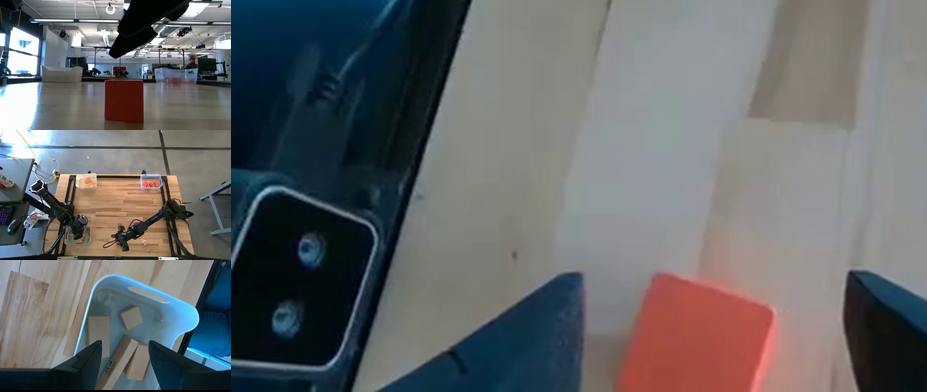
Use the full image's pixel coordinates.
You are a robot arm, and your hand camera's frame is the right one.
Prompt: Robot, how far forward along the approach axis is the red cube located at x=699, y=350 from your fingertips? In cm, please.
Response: About 1.9 cm

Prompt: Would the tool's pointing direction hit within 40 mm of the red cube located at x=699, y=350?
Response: Yes

